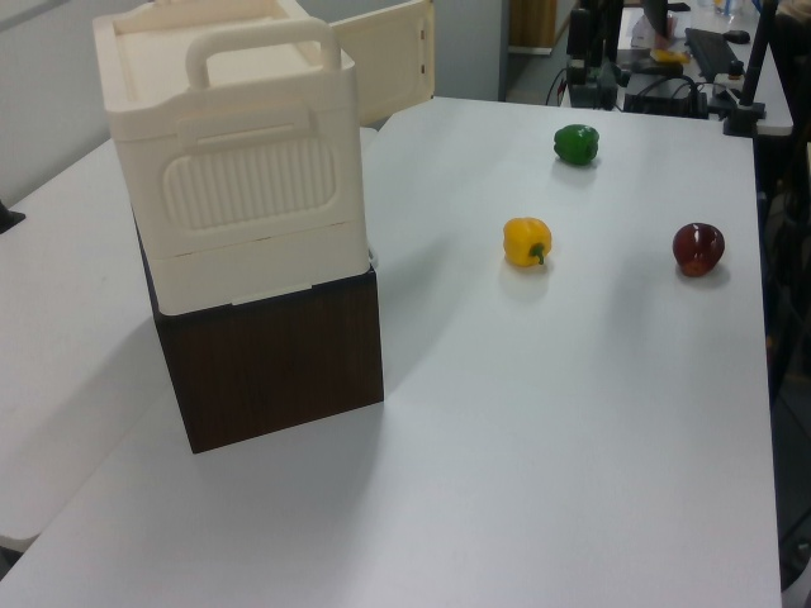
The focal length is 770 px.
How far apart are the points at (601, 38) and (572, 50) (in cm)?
11.7
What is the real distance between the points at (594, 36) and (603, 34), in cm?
7.8
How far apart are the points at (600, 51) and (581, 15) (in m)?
0.134
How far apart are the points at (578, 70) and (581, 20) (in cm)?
7.1
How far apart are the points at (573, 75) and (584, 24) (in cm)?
7.5
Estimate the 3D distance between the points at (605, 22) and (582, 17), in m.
0.090
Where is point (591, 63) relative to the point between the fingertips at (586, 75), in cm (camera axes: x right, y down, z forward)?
1.5, -2.7, 3.2
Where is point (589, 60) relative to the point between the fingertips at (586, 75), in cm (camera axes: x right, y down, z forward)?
1.3, -3.2, 3.0
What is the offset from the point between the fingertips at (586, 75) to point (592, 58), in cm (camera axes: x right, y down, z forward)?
1.6, -3.3, 2.7
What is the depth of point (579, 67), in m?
1.081
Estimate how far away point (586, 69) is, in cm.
108.5
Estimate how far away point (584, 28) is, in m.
1.037
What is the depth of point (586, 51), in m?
1.053
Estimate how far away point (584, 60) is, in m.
1.079
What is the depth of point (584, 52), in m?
1.050
